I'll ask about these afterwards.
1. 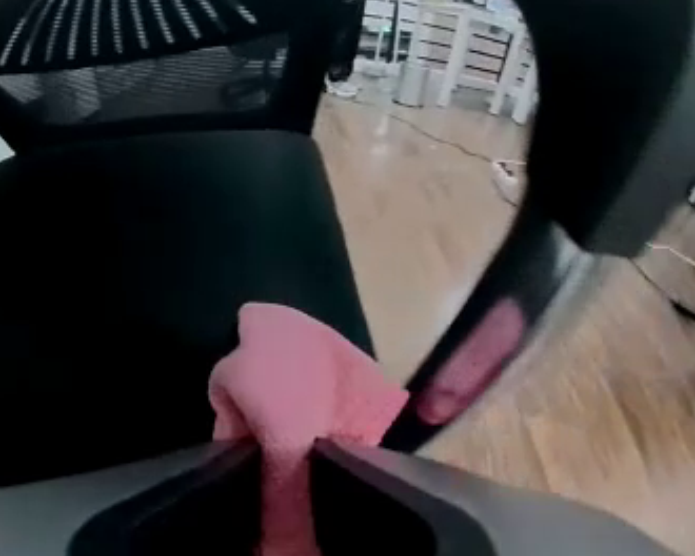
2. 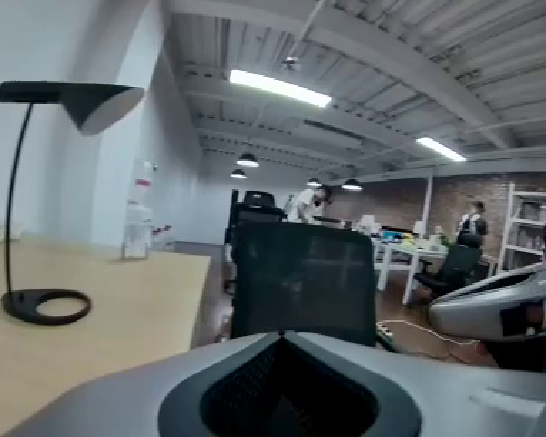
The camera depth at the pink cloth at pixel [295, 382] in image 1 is 11 cm.
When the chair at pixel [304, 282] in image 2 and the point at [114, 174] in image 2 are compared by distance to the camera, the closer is the chair at pixel [304, 282] in image 2.
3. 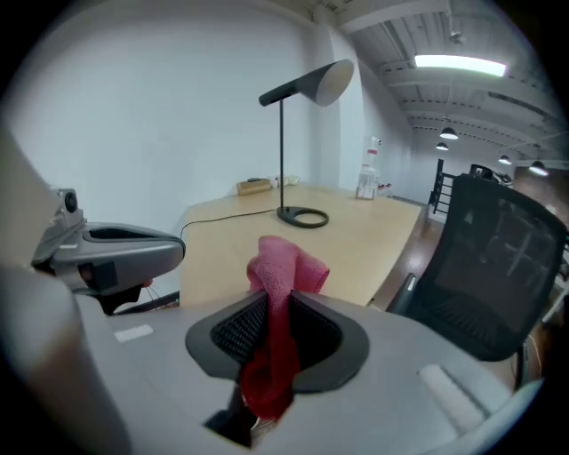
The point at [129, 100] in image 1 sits 30 cm from the camera.
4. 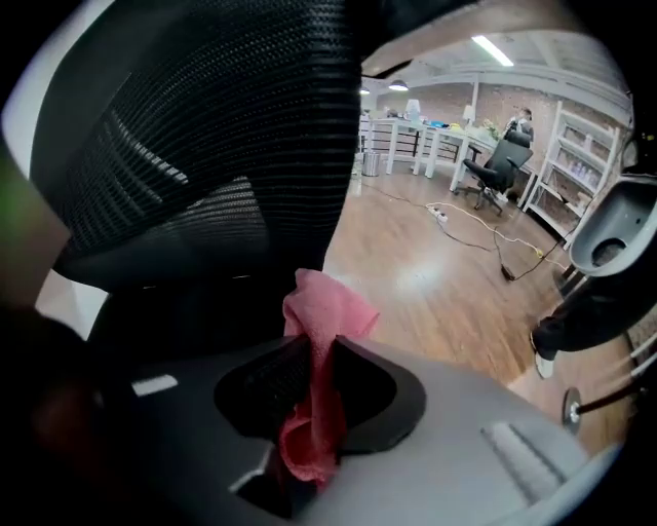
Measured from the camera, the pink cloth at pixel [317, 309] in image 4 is 11 cm away.
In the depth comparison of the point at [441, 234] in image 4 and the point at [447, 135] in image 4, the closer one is the point at [441, 234] in image 4.
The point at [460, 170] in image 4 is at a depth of 143 cm.
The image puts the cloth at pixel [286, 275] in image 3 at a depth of 11 cm.
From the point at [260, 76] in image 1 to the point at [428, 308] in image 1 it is 67 cm.
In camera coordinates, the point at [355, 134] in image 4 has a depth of 5 cm.
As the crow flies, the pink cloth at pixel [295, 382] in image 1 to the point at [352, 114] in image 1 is 205 cm.
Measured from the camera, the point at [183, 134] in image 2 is 372 cm away.
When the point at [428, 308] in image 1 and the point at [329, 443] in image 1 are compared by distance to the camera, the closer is the point at [329, 443] in image 1.
